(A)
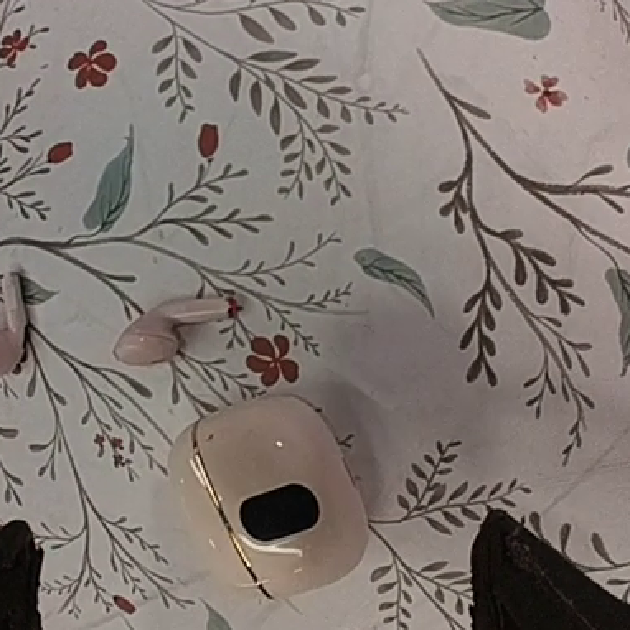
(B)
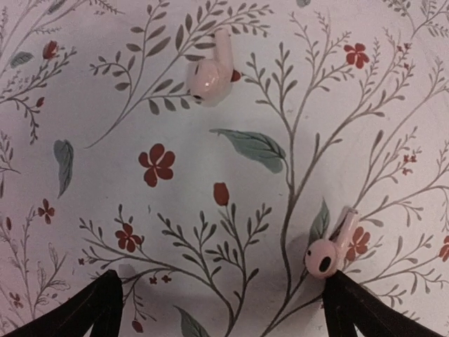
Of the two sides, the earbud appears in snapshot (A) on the left.
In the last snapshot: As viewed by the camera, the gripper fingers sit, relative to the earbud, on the left.
